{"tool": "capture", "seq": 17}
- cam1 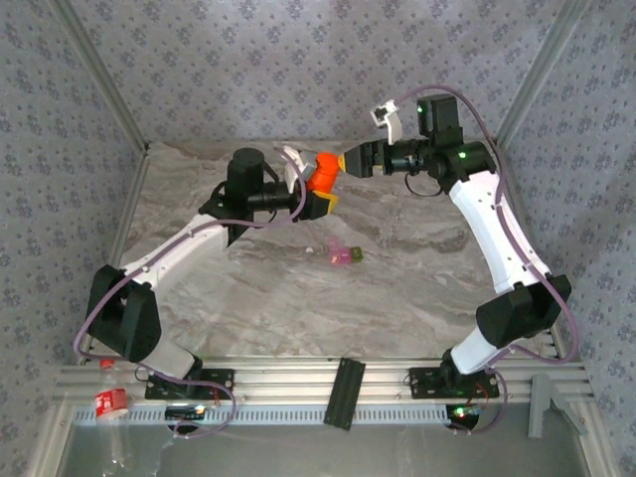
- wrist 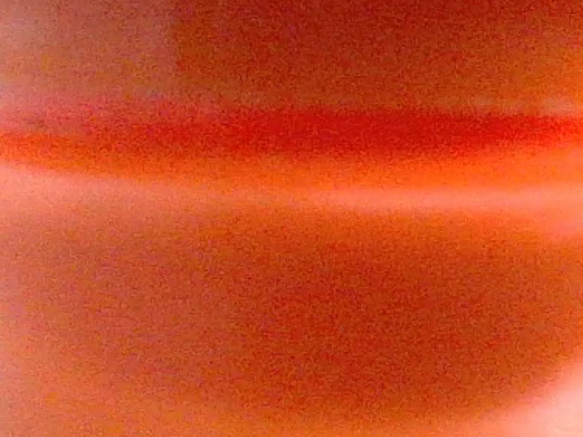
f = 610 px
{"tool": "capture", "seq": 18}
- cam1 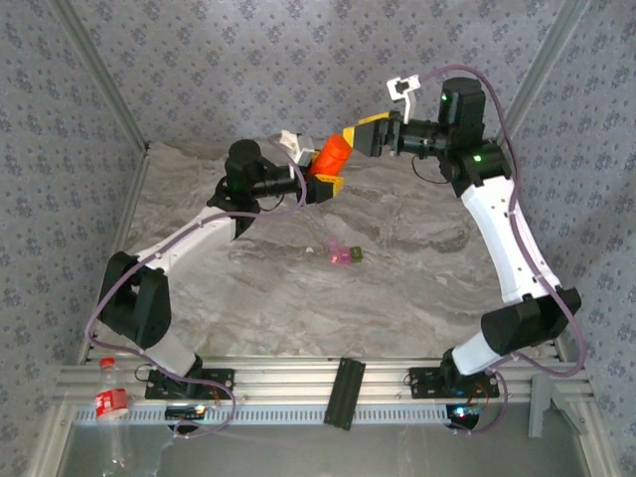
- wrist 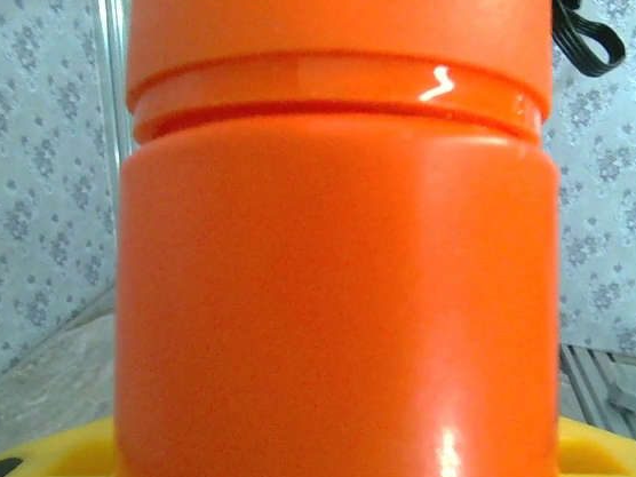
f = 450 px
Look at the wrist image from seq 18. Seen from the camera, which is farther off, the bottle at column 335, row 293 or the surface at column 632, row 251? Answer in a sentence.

It's the surface at column 632, row 251.

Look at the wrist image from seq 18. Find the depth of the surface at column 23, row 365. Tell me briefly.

Looks like 22.1 inches.

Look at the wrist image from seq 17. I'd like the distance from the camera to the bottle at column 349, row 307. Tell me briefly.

Depth: 1.7 inches.

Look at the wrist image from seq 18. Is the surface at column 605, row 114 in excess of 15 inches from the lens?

Yes.

